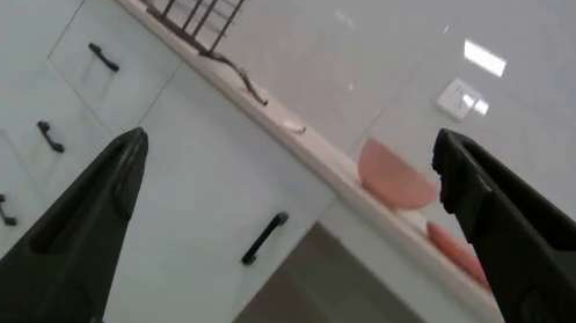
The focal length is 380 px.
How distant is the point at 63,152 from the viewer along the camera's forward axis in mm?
806

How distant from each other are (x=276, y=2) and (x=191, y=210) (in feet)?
3.163

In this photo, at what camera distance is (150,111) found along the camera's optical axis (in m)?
0.715

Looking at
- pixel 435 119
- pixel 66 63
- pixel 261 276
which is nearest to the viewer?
pixel 261 276

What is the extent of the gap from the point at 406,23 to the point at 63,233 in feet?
3.970

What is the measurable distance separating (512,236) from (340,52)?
3.903 ft

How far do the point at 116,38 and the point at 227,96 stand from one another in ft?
1.175

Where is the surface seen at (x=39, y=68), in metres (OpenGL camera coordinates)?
(-0.632, 0.235, -0.906)

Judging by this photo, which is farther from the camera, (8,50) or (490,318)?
(8,50)

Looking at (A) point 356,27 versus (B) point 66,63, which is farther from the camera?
(A) point 356,27

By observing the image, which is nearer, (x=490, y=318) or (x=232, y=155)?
(x=490, y=318)

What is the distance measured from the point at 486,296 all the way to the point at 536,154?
675 millimetres

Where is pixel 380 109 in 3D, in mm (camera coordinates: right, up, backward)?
(271, 155, -1141)

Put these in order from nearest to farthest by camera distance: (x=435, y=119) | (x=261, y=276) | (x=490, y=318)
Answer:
(x=490, y=318), (x=261, y=276), (x=435, y=119)

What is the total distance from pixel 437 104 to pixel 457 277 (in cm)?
72.2

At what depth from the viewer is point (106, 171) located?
0.097 meters

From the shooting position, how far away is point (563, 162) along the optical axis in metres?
0.944

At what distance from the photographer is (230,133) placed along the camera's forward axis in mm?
625

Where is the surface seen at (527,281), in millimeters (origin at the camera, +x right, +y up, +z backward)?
(50, -25, -82)

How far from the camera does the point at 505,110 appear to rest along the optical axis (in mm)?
1005

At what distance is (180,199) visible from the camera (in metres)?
0.654

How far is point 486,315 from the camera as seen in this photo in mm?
439

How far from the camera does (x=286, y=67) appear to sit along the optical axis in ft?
4.234
